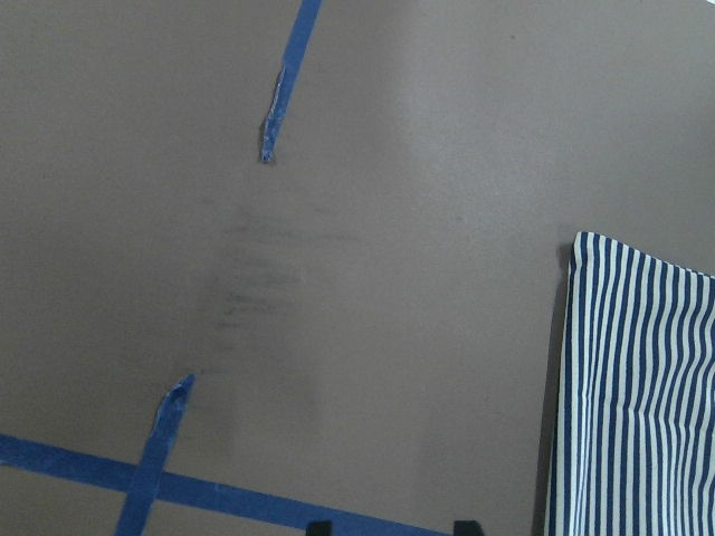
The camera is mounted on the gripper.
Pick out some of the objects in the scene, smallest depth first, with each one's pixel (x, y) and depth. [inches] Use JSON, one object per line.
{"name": "blue tape strip", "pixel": [49, 460], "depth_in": 7.5}
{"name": "blue tape strip", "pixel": [143, 488], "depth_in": 7.7}
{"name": "blue tape strip", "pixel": [269, 135], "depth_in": 10.0}
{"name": "striped cloth", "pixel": [634, 453], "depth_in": 10.1}

